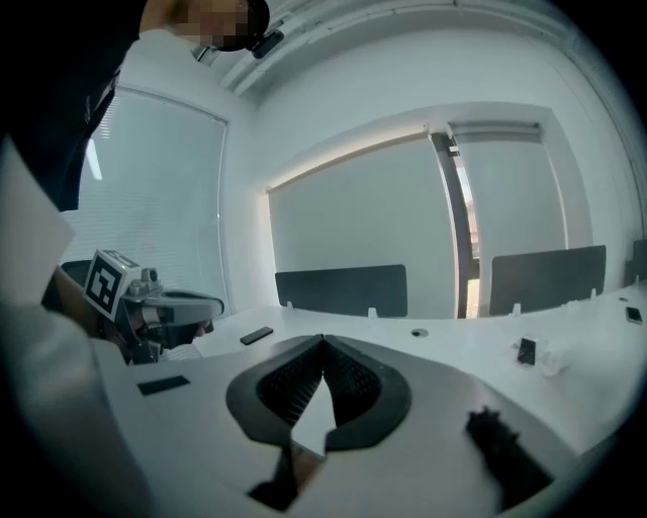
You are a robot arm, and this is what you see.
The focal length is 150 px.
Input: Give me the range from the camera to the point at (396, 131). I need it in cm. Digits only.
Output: 69.2
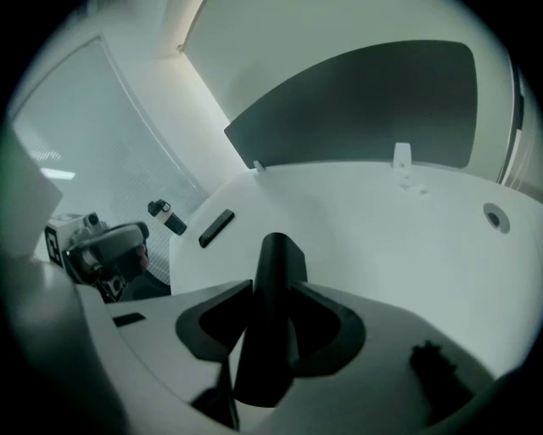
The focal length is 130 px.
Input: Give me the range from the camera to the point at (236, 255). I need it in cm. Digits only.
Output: 27.8
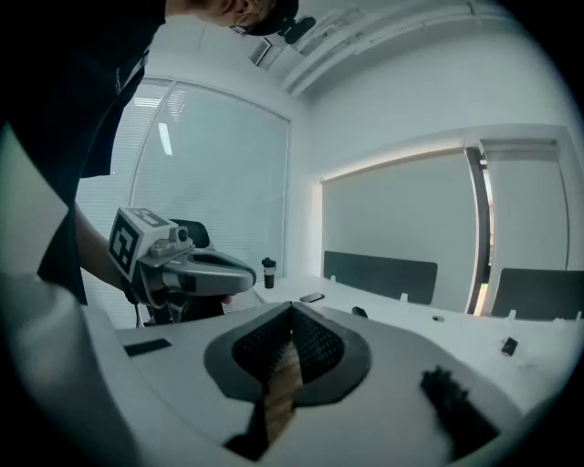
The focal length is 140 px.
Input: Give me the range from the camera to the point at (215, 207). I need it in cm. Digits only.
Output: 92.0
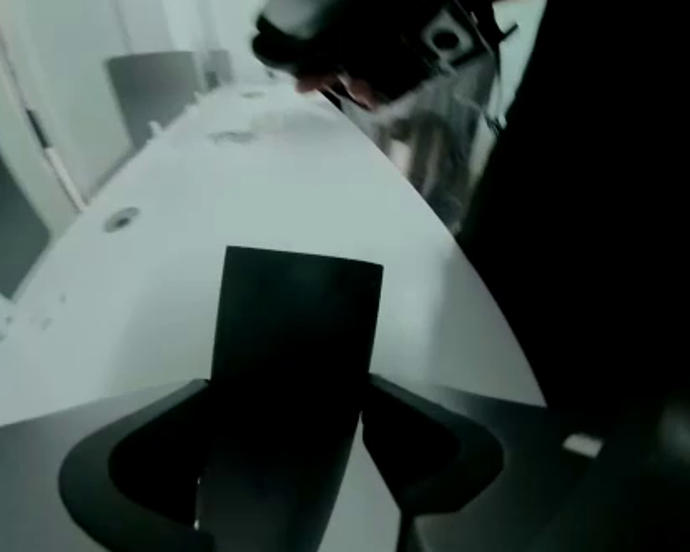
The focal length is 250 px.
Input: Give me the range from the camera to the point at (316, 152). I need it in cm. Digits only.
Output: 50.4
